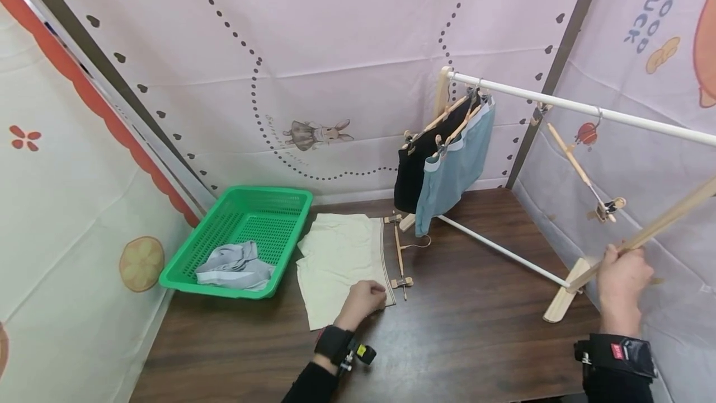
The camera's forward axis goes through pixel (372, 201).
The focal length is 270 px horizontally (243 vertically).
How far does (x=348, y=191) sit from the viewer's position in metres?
0.862

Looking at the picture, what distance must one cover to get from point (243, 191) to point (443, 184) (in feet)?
1.943

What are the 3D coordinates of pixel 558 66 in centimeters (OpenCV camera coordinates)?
(43.0, -34.8, 63.0)

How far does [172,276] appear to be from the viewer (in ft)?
2.027

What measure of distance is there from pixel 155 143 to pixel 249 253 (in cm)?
37.4

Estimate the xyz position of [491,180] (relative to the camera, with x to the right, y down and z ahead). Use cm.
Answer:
(38.6, -7.9, 88.6)

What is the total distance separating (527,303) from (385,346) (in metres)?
0.339

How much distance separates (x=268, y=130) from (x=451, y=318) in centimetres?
65.4

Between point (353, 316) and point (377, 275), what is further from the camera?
point (377, 275)

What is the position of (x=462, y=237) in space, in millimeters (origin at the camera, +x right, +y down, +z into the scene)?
(253, 112, 764)

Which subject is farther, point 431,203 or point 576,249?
point 576,249

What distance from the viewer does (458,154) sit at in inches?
22.06

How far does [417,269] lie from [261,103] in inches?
22.87

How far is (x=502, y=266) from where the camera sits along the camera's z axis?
687mm

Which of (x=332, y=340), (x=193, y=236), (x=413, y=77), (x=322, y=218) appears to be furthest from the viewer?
(x=322, y=218)

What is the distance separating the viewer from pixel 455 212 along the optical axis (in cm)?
85.6

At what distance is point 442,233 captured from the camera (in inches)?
30.94

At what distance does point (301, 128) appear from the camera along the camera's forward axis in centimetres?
67.1

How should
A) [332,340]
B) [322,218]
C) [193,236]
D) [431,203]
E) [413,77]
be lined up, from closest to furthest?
[332,340] < [431,203] < [413,77] < [193,236] < [322,218]

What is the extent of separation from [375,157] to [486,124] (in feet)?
0.979

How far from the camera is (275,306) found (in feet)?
2.110

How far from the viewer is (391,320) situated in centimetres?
61.3

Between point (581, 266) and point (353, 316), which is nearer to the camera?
point (353, 316)
